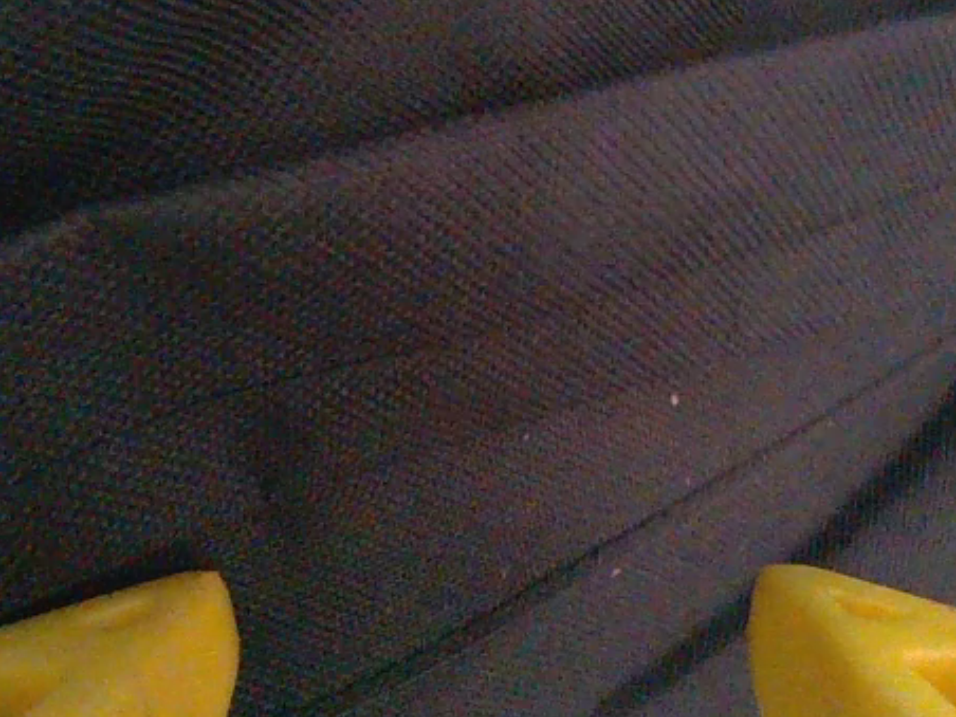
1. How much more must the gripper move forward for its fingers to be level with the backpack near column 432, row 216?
1.0 cm
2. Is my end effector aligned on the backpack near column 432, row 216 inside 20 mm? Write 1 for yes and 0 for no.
0
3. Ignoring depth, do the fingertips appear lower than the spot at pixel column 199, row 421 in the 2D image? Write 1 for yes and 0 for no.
1
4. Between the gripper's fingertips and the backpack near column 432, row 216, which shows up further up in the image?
the backpack near column 432, row 216
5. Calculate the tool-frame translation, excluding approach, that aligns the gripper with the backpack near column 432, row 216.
left by 0.6 cm, then up by 4.3 cm
